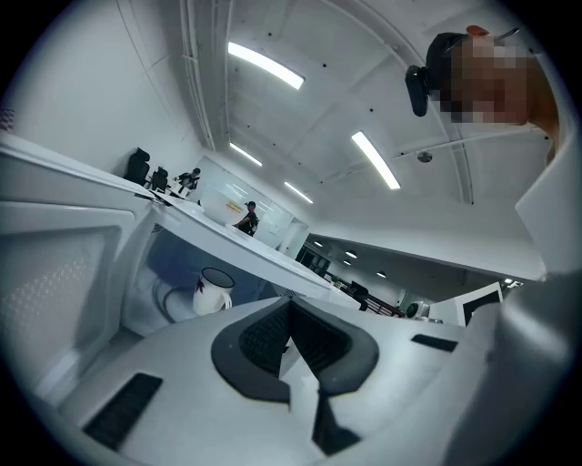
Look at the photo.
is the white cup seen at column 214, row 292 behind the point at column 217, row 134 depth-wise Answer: No.
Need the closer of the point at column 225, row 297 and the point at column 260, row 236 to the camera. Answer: point at column 225, row 297
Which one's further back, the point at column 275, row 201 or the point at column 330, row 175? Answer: point at column 275, row 201
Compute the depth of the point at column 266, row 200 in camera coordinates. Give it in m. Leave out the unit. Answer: 5.30
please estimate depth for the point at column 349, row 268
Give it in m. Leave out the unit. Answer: 5.35
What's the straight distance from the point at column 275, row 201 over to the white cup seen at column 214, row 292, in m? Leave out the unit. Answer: 5.32
